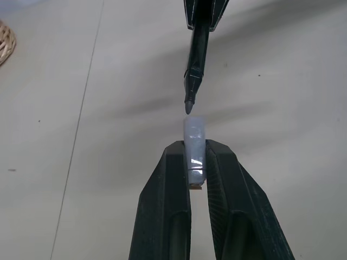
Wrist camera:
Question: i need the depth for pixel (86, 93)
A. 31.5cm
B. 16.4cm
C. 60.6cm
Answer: A. 31.5cm

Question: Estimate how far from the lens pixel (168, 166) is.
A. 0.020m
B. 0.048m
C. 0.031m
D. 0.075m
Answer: D. 0.075m

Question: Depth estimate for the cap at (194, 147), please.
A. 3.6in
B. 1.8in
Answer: A. 3.6in

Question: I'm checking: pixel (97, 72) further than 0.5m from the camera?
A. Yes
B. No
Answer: B. No

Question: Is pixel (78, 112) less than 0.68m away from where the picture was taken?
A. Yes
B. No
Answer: A. Yes

